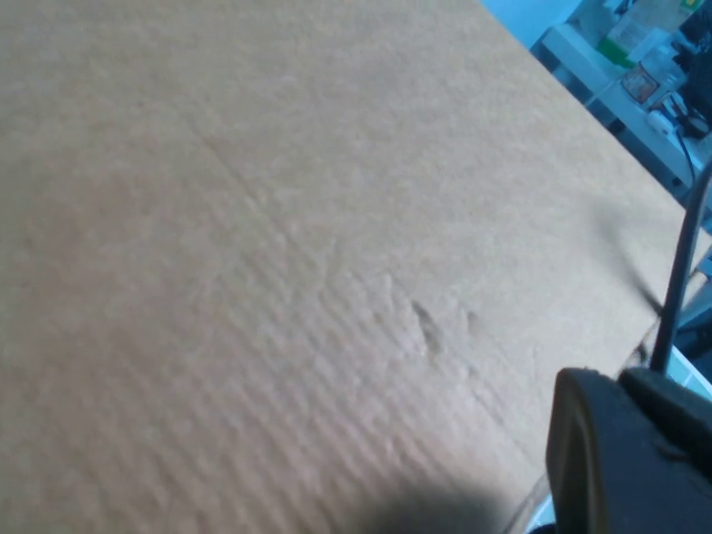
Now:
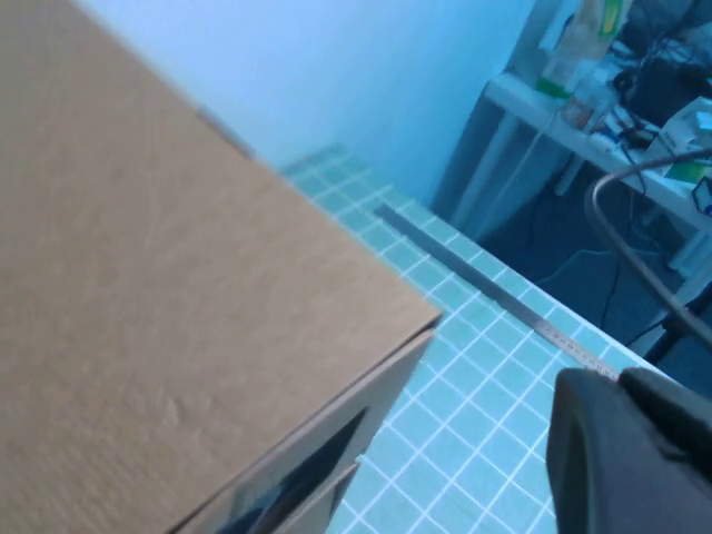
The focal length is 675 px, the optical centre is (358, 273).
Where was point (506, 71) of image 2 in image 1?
[569, 22]
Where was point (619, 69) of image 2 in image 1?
[675, 51]
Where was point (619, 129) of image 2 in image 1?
[674, 114]
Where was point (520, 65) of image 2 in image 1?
[583, 19]
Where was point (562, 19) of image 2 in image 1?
out of view
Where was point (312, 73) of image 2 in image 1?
out of view
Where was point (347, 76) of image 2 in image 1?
out of view
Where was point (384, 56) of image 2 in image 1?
out of view
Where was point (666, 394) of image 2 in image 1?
on the gripper
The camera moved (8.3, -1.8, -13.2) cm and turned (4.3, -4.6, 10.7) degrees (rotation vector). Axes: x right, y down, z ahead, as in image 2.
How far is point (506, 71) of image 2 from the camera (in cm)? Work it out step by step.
Match in image 1: (569, 22)
Lens distortion: small
Corrected for the turn = (569, 22) rotated by (-4.3, 4.6, -10.7) degrees = (577, 33)
Shift in x = 577 - 506 = 71 px
Pixels from centre = 577 - 358 = 219 px
Depth = (focal length · move right - pixels from centre · move ahead) / shift = (675 · 8.3 - 219 · (-13.2)) / 71 = (5602.5 - (-2890.8)) / 71 = 8493.3 / 71 = 119.6 cm
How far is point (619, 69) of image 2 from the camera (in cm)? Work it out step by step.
Match in image 1: (675, 51)
Lens distortion: small
Corrected for the turn = (675, 51) rotated by (-4.3, 4.6, -10.7) degrees = (691, 38)
Shift in x = 691 - 619 = 72 px
Pixels from centre = 691 - 358 = 333 px
Depth = (focal length · move right - pixels from centre · move ahead) / shift = (675 · 8.3 - 333 · (-13.2)) / 72 = (5602.5 - (-4395.6)) / 72 = 9998.1 / 72 = 138.9 cm
